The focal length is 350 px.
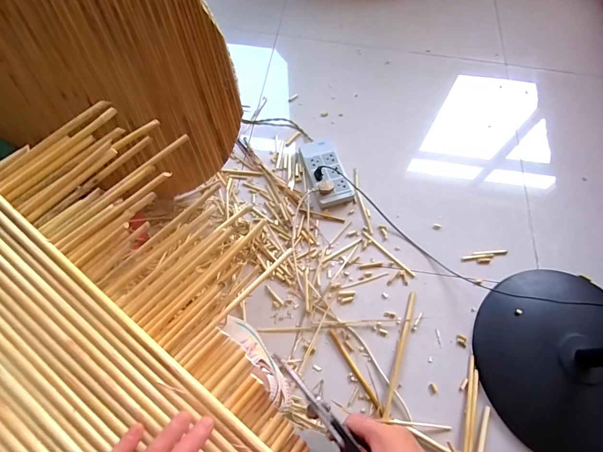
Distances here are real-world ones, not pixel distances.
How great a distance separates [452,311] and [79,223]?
775mm

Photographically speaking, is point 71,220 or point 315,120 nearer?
point 71,220

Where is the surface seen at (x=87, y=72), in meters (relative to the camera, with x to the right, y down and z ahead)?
(-0.432, -0.312, 0.723)

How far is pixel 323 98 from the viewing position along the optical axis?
1102mm

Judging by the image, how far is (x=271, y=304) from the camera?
0.817 metres

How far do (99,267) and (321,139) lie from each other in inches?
29.97

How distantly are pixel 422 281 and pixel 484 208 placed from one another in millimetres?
300

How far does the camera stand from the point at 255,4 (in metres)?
1.295

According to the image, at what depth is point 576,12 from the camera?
128.9cm

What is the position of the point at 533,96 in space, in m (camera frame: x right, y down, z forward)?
(0.766, -0.428, 1.119)

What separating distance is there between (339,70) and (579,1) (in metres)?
1.006

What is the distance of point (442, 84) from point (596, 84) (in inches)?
23.56

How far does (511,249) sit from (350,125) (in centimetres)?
57.5

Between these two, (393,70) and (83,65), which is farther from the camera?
(393,70)

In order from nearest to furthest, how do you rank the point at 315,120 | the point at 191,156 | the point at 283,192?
1. the point at 191,156
2. the point at 283,192
3. the point at 315,120

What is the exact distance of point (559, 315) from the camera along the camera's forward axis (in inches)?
30.25

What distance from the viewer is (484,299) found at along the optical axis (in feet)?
2.720

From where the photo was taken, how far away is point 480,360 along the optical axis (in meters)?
0.771

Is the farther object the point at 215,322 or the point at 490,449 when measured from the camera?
the point at 490,449

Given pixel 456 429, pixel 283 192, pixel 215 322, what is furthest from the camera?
pixel 283 192

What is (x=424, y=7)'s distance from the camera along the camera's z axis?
130.8 cm

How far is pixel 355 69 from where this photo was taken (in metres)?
1.152

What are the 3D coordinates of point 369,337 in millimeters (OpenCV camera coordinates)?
(156, 254, 788)
